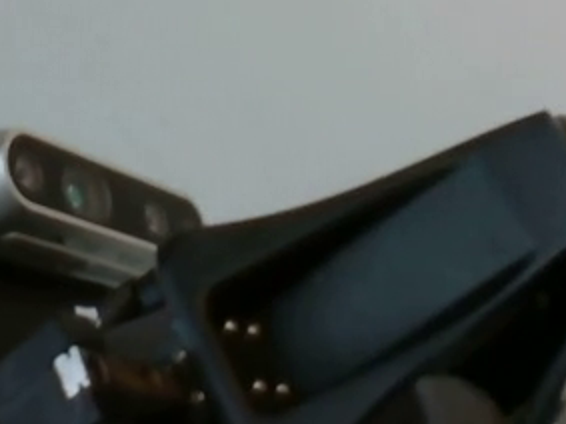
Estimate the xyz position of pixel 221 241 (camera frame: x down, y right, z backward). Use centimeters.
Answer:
(0.5, -1.0, -20.0)

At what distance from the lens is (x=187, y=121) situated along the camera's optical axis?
1.810ft

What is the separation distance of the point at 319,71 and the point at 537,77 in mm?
93

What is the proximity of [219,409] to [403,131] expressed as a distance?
1.192 ft

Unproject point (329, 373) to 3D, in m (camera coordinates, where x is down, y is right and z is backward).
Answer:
(0.025, 0.007, -0.191)

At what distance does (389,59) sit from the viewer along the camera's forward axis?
53.9cm

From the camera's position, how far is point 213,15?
54.4cm

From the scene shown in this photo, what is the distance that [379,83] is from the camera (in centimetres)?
54.0

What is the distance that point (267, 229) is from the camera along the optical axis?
20.0 centimetres

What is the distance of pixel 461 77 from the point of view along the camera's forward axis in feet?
1.76

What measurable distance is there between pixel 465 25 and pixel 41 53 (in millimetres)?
193

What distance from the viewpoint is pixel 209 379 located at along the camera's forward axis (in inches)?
7.45

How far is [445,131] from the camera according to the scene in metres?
0.54

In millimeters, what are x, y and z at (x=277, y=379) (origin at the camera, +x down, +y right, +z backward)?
(26, -1, -193)

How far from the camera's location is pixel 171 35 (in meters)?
0.55
